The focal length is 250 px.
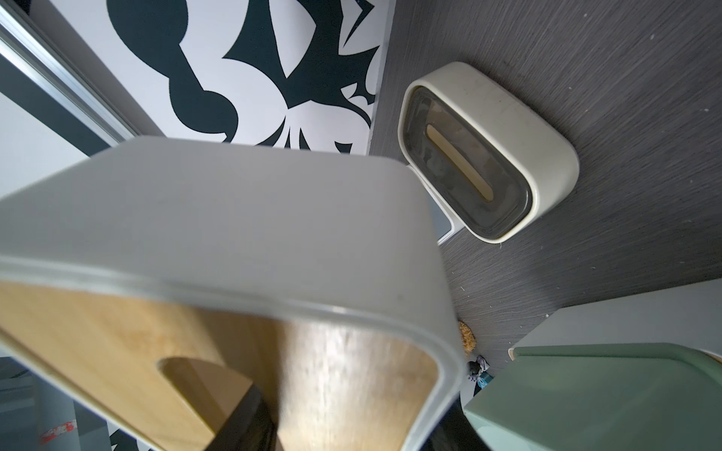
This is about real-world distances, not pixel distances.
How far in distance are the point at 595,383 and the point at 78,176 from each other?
312 mm

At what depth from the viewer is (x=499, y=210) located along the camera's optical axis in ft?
0.890

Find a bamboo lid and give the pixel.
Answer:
[346,383]

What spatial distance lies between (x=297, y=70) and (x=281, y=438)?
0.446m

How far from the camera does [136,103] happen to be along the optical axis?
0.321 metres

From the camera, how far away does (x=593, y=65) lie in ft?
0.676

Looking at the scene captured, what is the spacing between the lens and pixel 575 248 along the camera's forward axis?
0.947 ft

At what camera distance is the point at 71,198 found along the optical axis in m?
0.065

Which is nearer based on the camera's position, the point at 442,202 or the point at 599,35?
the point at 599,35

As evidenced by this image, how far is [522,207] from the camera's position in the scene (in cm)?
24.3

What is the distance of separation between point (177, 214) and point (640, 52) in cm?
30.2

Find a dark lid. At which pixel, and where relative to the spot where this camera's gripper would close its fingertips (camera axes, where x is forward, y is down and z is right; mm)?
(488, 156), offset (158, -117, 141)

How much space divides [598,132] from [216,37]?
41.9cm

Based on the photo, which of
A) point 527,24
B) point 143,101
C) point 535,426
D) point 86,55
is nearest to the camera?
point 535,426

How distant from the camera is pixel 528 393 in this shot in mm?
230

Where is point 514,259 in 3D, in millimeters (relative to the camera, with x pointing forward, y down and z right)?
(379, 45, 251)

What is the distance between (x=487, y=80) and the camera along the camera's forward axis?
0.918ft

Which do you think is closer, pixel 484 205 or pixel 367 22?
pixel 484 205

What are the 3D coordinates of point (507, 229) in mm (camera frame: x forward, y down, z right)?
(270, 1, 172)
